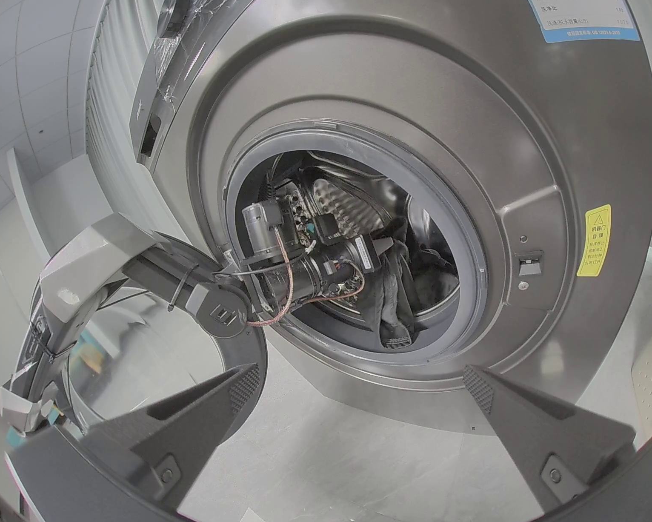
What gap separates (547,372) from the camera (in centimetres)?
15.3

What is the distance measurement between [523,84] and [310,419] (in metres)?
0.791

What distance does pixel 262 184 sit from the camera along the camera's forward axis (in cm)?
28.2

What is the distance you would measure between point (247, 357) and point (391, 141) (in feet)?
1.326

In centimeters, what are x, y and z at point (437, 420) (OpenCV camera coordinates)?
(21.6, 32.9, 35.5)

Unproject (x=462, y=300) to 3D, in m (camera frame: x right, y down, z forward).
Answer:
(0.119, 0.036, 0.171)

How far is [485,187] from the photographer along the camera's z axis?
114 millimetres

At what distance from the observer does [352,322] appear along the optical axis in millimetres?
383

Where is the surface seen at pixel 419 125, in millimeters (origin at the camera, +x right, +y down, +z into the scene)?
(56, -84, 115)

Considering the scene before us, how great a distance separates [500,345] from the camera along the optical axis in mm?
174

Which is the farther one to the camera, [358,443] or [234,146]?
[358,443]

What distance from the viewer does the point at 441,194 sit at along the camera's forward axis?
0.428 ft

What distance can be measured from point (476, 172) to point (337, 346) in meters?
0.318

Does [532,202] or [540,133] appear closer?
[540,133]

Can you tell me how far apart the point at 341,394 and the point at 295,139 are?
560mm

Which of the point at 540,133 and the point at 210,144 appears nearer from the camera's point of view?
the point at 540,133

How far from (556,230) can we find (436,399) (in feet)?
1.054

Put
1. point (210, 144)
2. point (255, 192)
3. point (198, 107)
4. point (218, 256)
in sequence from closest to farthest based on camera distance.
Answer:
1. point (198, 107)
2. point (210, 144)
3. point (255, 192)
4. point (218, 256)

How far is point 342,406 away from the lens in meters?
0.579

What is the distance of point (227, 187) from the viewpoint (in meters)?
0.245

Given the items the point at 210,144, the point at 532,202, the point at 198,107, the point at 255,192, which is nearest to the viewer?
the point at 532,202

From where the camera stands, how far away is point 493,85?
74 mm

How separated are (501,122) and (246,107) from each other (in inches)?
7.80
